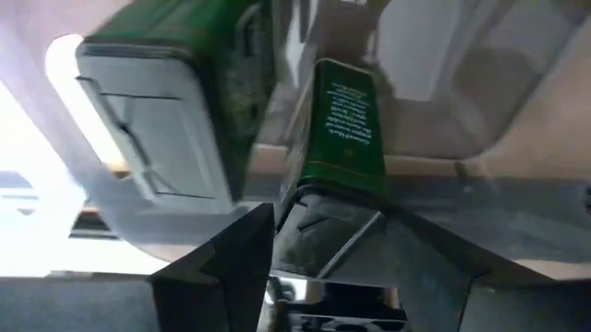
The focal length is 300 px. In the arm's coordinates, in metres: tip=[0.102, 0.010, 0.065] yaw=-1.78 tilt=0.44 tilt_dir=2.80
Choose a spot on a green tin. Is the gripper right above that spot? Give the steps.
Green tin: pixel (341, 129)
Spot straight below the gripper: (325, 104)
Offset right in the picture ~ 0.004 m
Offset up in the picture ~ 0.024 m (measured in the arm's xy plane; from this camera angle, the point appears below the landing spot)
Picture right, in the arm's axes = (cos(yaw), sin(yaw)) = (cos(-1.78), sin(-1.78)) = (-0.208, -0.978)
Picture up, in the arm's axes = (-sin(yaw), cos(yaw)) = (0.978, -0.208)
Move = offset right * picture right + offset up * picture up = 0.004 * (-0.208, -0.978) + 0.024 * (0.978, -0.208) = (0.023, -0.009) m
Target = tip + move = (0.102, 0.010) + (0.023, -0.009) = (0.125, 0.001) m
Length of the move = sqrt(0.023**2 + (-0.009)**2) = 0.025 m
Lined up (within 0.02 m)? 0.025 >= 0.02, so no
